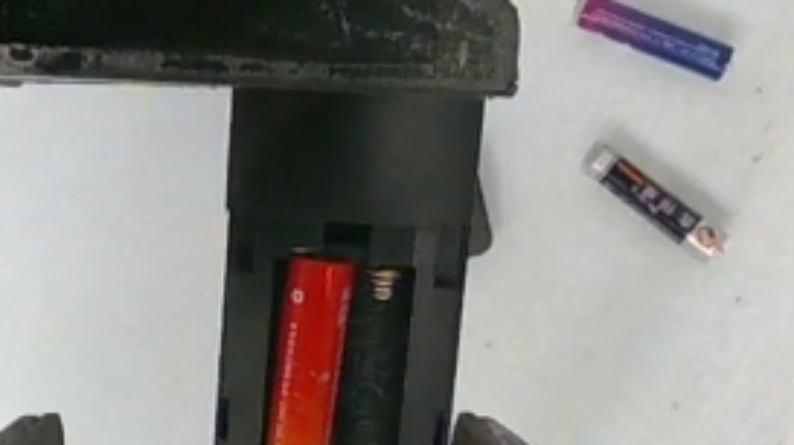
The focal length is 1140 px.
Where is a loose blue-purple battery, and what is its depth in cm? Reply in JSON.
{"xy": [655, 36], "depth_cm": 31.7}
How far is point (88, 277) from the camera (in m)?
0.36
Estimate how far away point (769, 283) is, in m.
0.32
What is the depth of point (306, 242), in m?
0.17
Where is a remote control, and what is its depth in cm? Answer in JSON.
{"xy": [338, 193], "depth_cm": 17.1}
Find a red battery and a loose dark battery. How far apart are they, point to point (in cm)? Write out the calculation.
Red battery: pixel (309, 391), depth: about 17.8 cm
Loose dark battery: pixel (655, 199), depth: about 31.9 cm
Gap in the image plane: about 11.2 cm
Depth gap = 31.9 - 17.8 = 14.1 cm
Straight-line distance = sqrt(gap in the image plane^2 + depth gap^2) = sqrt(11.2^2 + 14.1^2) = 18.0 cm
